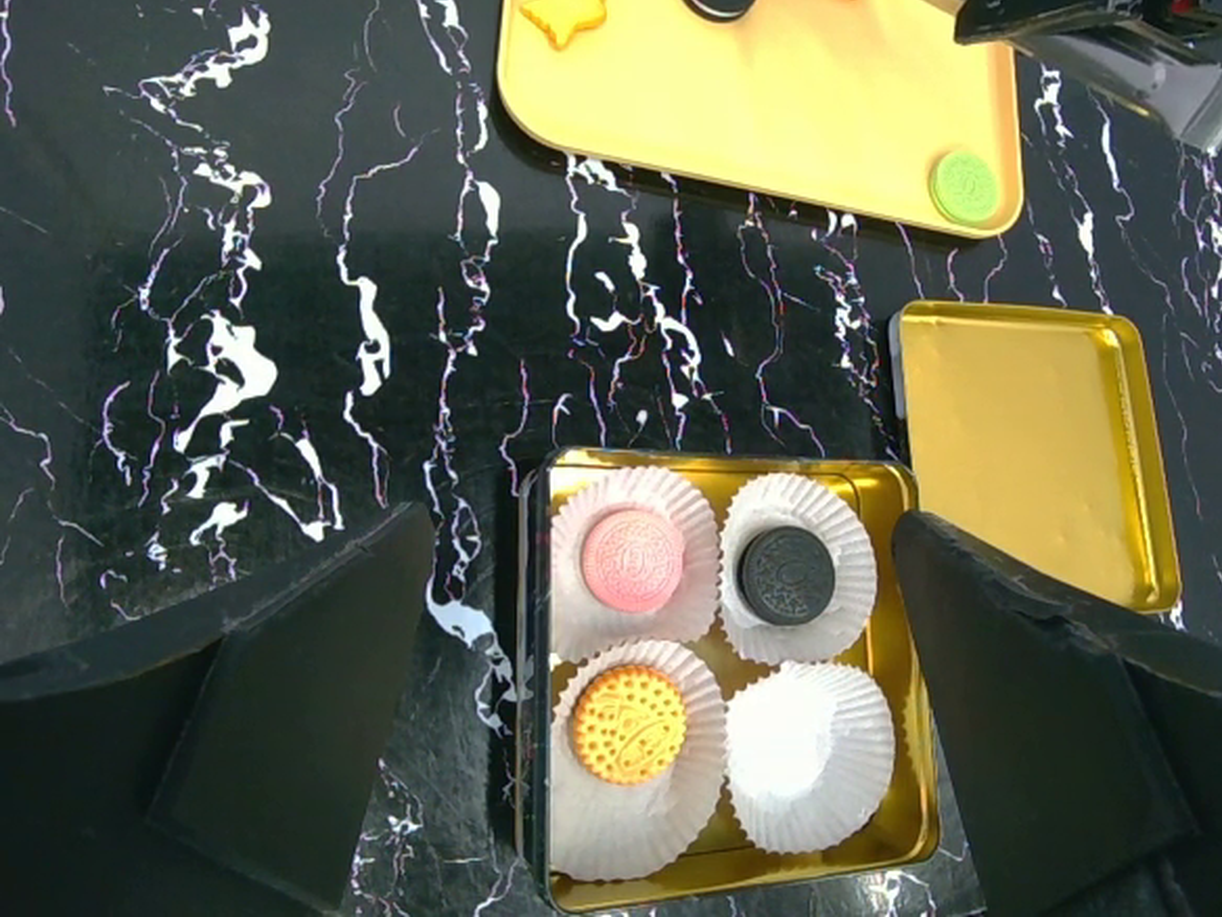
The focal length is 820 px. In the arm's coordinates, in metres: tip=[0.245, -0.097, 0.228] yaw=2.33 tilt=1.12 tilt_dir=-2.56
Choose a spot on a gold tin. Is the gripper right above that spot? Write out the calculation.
Gold tin: pixel (900, 834)
Where the gripper would land: (496, 574)
Offset right in the picture ~ 0.175 m
Offset up in the picture ~ -0.110 m
Picture right, in the arm's axes = (cos(yaw), sin(yaw)) = (cos(2.33), sin(2.33)) = (-0.688, 0.725)
Picture up, in the arm's axes = (-sin(yaw), cos(yaw)) = (-0.725, -0.688)
Move = offset right * picture right + offset up * picture up = 0.175 * (-0.688, 0.725) + (-0.110) * (-0.725, -0.688) = (-0.041, 0.203) m
Target = tip + move = (0.245, -0.097) + (-0.041, 0.203) = (0.204, 0.106) m
Distance to move = sqrt((-0.041)**2 + 0.203**2) = 0.207 m
Lined up (within 0.02 m)? 0.207 >= 0.02, so no
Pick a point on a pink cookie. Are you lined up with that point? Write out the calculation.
Pink cookie: pixel (635, 545)
Where the gripper would land: (496, 574)
Offset right in the picture ~ 0.058 m
Offset up in the picture ~ 0.013 m
Picture right, in the arm's axes = (cos(yaw), sin(yaw)) = (cos(2.33), sin(2.33)) = (-0.688, 0.725)
Picture up, in the arm's axes = (-sin(yaw), cos(yaw)) = (-0.725, -0.688)
Move = offset right * picture right + offset up * picture up = 0.058 * (-0.688, 0.725) + 0.013 * (-0.725, -0.688) = (-0.049, 0.033) m
Target = tip + move = (0.245, -0.097) + (-0.049, 0.033) = (0.196, -0.064) m
Distance to move = sqrt((-0.049)**2 + 0.033**2) = 0.059 m
Lined up (within 0.02 m)? 0.059 >= 0.02, so no
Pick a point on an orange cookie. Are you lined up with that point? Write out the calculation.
Orange cookie: pixel (630, 719)
Where the gripper would land: (496, 574)
Offset right in the picture ~ 0.055 m
Offset up in the picture ~ -0.059 m
Picture right, in the arm's axes = (cos(yaw), sin(yaw)) = (cos(2.33), sin(2.33)) = (-0.688, 0.725)
Picture up, in the arm's axes = (-sin(yaw), cos(yaw)) = (-0.725, -0.688)
Move = offset right * picture right + offset up * picture up = 0.055 * (-0.688, 0.725) + (-0.059) * (-0.725, -0.688) = (0.005, 0.080) m
Target = tip + move = (0.245, -0.097) + (0.005, 0.080) = (0.250, -0.017) m
Distance to move = sqrt(0.005**2 + 0.080**2) = 0.080 m
Lined up (within 0.02 m)? 0.080 >= 0.02, so no
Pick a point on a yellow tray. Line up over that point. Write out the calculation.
Yellow tray: pixel (829, 101)
Where the gripper would land: (496, 574)
Offset right in the picture ~ 0.169 m
Offset up in the picture ~ 0.263 m
Picture right, in the arm's axes = (cos(yaw), sin(yaw)) = (cos(2.33), sin(2.33)) = (-0.688, 0.725)
Picture up, in the arm's axes = (-sin(yaw), cos(yaw)) = (-0.725, -0.688)
Move = offset right * picture right + offset up * picture up = 0.169 * (-0.688, 0.725) + 0.263 * (-0.725, -0.688) = (-0.307, -0.058) m
Target = tip + move = (0.245, -0.097) + (-0.307, -0.058) = (-0.062, -0.155) m
Distance to move = sqrt((-0.307)**2 + (-0.058)**2) = 0.312 m
Lined up before moving (within 0.02 m)? 0.312 >= 0.02, so no
